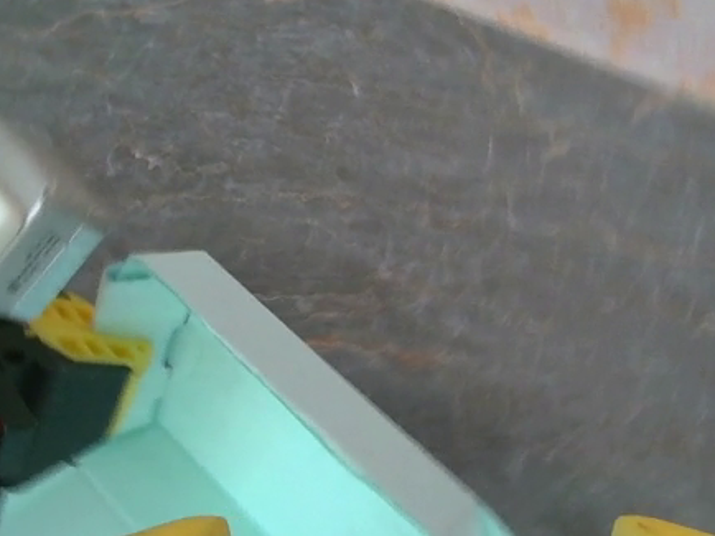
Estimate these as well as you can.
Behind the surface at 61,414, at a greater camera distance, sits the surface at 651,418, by 0.072 metres.
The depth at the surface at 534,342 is 0.327 metres.
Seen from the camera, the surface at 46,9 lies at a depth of 0.509 metres.
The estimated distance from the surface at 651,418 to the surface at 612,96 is 0.218 metres.
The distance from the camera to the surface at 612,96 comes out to 0.413 metres.
